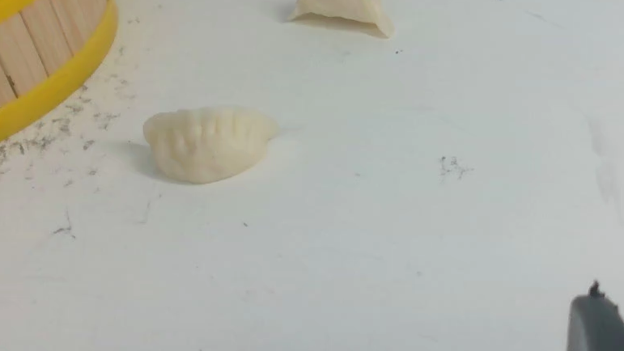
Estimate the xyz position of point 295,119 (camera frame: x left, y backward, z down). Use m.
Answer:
(0.008, -0.349, -0.027)

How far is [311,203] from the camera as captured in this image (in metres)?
0.308

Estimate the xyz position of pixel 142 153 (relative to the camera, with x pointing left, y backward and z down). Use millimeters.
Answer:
(77, -345, -10)

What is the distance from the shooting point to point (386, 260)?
28.0cm

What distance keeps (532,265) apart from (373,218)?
0.066m

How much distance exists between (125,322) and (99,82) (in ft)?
0.518

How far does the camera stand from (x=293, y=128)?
344 millimetres

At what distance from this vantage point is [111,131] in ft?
1.180

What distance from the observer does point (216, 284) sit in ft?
0.928

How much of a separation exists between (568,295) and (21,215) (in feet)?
0.737

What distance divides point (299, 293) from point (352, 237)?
0.033m

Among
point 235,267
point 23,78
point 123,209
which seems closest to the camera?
point 235,267

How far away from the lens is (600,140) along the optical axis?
0.312m

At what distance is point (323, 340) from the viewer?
25.8cm

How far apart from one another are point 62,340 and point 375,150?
14.6cm

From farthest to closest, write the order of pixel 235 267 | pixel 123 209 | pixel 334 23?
1. pixel 334 23
2. pixel 123 209
3. pixel 235 267

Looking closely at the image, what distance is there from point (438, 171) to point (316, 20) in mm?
140

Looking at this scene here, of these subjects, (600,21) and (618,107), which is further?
(600,21)

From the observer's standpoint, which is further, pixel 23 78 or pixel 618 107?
pixel 23 78

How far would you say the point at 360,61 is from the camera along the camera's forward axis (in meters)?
0.378

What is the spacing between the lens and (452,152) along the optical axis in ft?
1.048

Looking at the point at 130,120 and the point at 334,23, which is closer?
the point at 130,120

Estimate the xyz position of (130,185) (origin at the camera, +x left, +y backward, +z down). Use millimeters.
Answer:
(78, -330, 4)
